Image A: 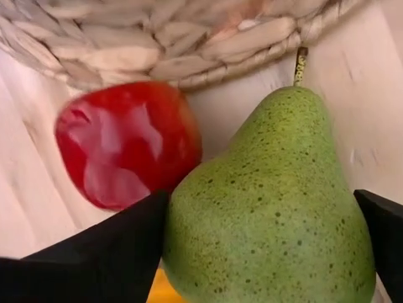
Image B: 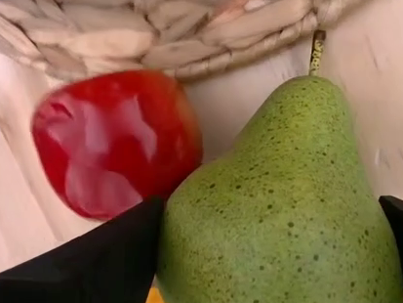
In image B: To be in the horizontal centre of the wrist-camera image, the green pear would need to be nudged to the left.
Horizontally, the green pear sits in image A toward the right.
